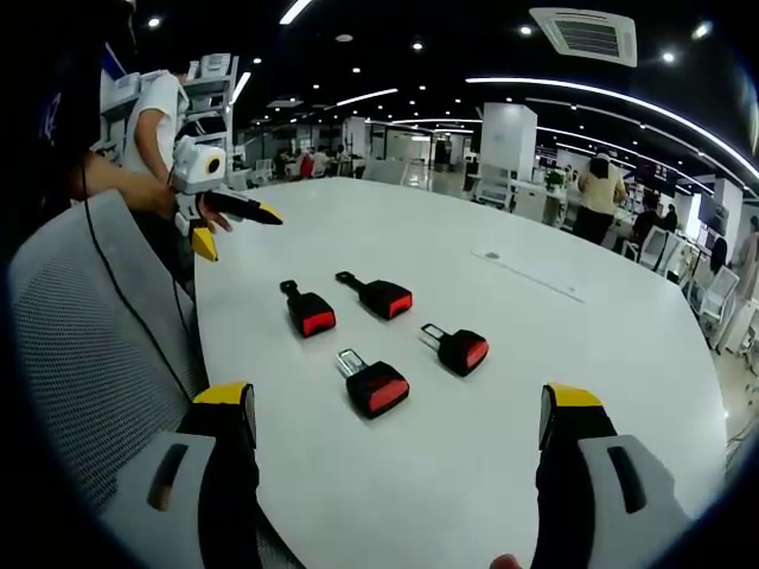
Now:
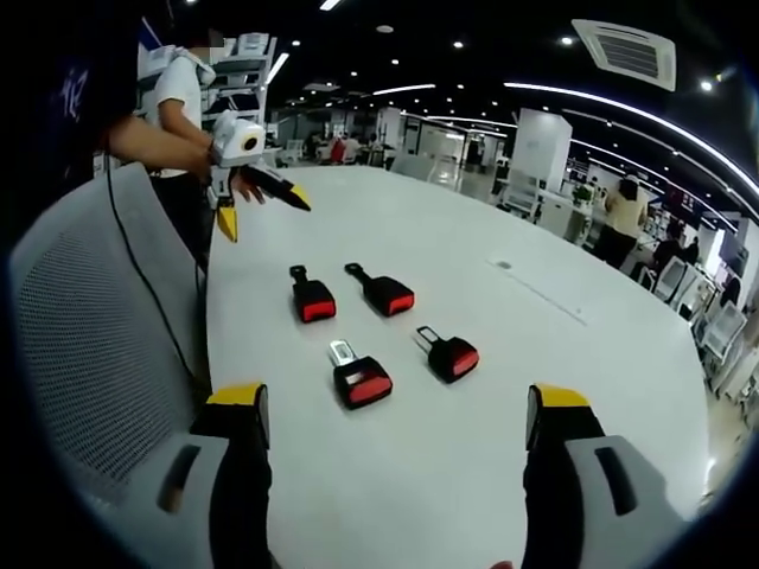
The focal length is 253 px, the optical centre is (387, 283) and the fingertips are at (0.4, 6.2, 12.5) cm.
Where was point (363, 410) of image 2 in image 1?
[383, 417]
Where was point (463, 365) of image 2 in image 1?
[474, 357]
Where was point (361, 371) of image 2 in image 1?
[375, 378]
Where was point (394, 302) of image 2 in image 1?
[393, 305]
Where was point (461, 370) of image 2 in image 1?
[474, 361]
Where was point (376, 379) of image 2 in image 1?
[392, 384]
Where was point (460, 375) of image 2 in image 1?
[473, 366]
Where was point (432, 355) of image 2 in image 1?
[441, 351]
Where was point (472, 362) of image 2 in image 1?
[482, 352]
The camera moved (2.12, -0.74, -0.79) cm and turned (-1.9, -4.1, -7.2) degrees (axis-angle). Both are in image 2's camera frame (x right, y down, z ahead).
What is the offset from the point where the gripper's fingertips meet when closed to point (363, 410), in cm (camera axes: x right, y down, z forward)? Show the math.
Same point in image 1: (383, 417)
Lens distortion: small
Without the rotation = (383, 417) rotated by (1.9, 4.1, 7.2) degrees = (385, 406)
Parallax in x = 385 − 363 = 22 px
Pixels from centre = 385 − 387 = -2 px
Depth = (focal length × move right − pixels from centre × move ahead) / parallax = (253 × 2.12 − (-2) × (-0.79)) / 22 = (536.36 − 1.58) / 22 = 534.78 / 22 = 24.3 cm
Right of the camera ≈ -2.6 cm
Down from the camera ≈ 13.5 cm
Offset = (right, down, depth) − fingertips = (-2.6, 13.5, 24.3) − (0.4, 6.2, 12.5) = (-3.0, 7.3, 11.8) cm
Would closing now pinch that exact spot? no
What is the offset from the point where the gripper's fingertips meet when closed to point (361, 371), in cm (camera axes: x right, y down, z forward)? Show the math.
Same point in image 1: (375, 378)
Lens distortion: small
Without the rotation = (375, 378) rotated by (1.9, 4.1, 7.2) degrees = (382, 367)
Parallax in x = 382 − 361 = 21 px
Pixels from centre = 382 − 387 = -5 px
Depth = (focal length × move right − pixels from centre × move ahead) / parallax = (253 × 2.12 − (-5) × (-0.79)) / 21 = (536.36 − 3.95) / 21 = 532.41 / 21 = 25.4 cm
Right of the camera ≈ -2.8 cm
Down from the camera ≈ 9.2 cm
Offset = (right, down, depth) − fingertips = (-2.8, 9.2, 25.4) − (0.4, 6.2, 12.5) = (-3.2, 3.0, 12.9) cm
Would closing now pinch that exact spot? no
